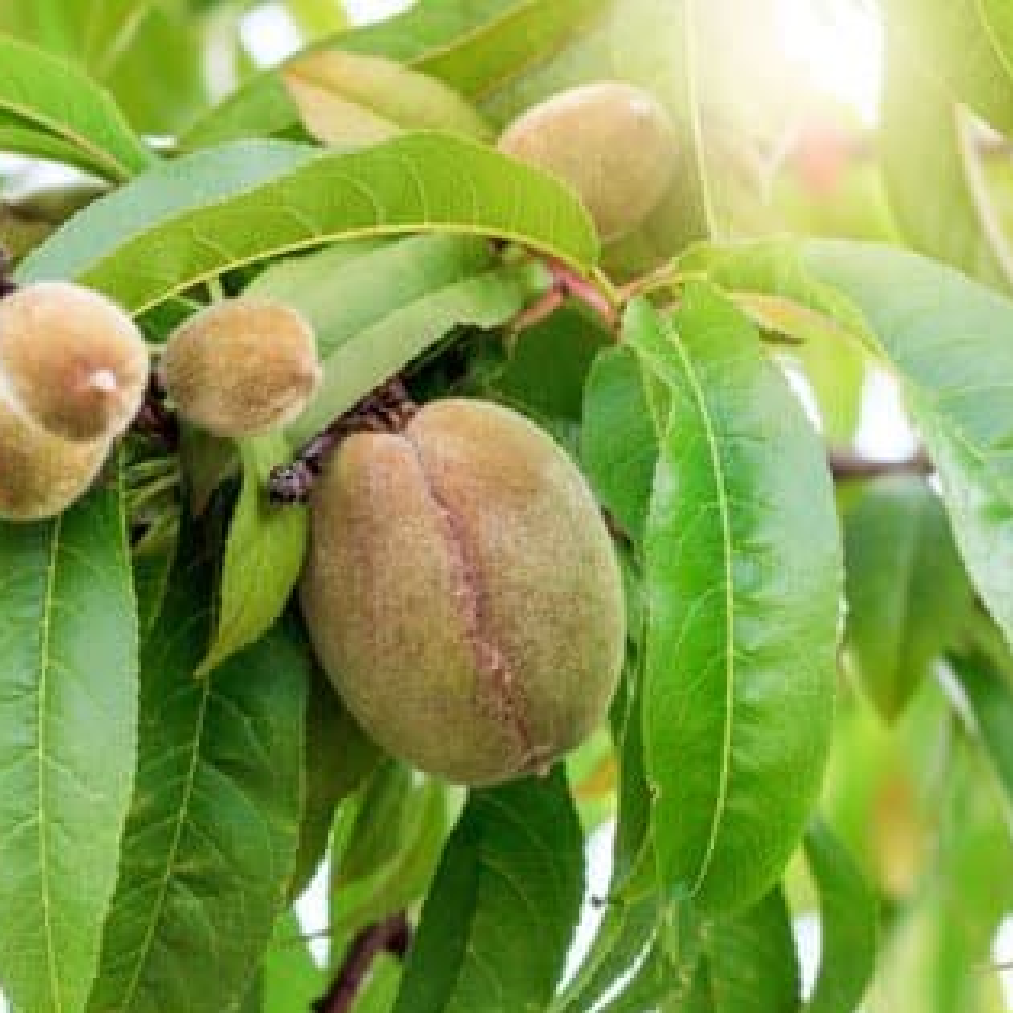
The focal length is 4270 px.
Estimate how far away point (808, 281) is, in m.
0.533
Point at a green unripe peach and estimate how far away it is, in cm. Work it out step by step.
Position in the image: (464, 593)
Edge pixels: (416, 416), (516, 776)
Apparent size = √((516 − 416)² + (776 − 416)²) = 374 px
Real size ≈ 4.7 cm
Distance from the camera = focal length × real size / apparent size = 4270 × 4.7 / 374 = 53.7 cm
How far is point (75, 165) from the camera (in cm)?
59.9
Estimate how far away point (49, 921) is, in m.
0.502
